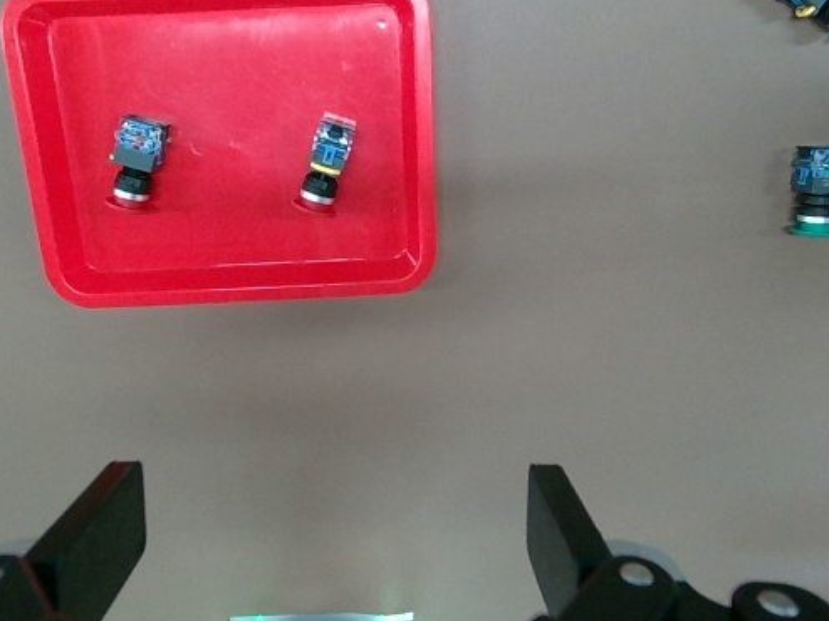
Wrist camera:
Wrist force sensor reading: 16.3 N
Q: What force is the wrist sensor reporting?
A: The wrist sensor is reporting 16.3 N.
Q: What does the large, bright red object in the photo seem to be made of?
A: It seems to be made of shiny plastic.
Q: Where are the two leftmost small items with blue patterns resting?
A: They are resting in the red tray.
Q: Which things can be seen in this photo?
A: The photo shows a red tray, several small blue-patterned items with black parts, two black gripper jaws, a pale greenish strip at the bottom edge and a grey surface.
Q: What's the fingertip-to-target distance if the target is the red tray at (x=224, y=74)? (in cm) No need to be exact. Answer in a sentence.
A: Right now, the red tray at (x=224, y=74) is 43 cm from the gripper tips.
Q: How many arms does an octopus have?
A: An octopus has eight arms.
